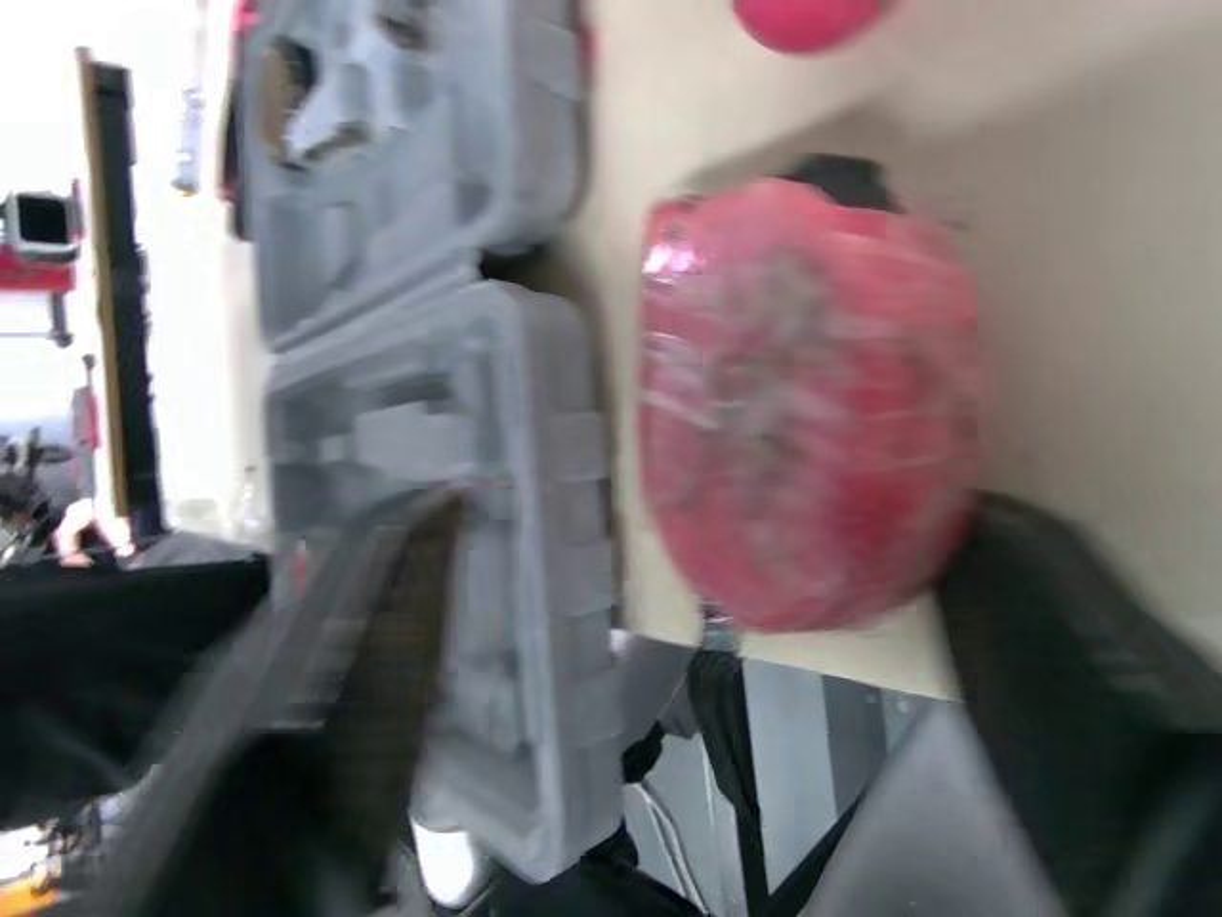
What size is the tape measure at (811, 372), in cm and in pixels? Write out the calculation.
Physical size ≈ 5.1 cm
Edges: (811, 184), (811, 629)
Size in pixels = 629 - 184 = 445 px
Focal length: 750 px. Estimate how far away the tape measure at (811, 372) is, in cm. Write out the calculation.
Depth = focal length × physical size / size in pixels = 750 × 5.1 / 445 = 8.6 cm
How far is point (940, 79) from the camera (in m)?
0.090
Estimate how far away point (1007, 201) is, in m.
0.085
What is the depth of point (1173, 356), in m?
0.075
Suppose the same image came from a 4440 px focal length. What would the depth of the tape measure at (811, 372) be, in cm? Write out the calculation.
Depth = focal length × physical size / size in pixels = 4440 × 5.1 / 445 = 50.9 cm
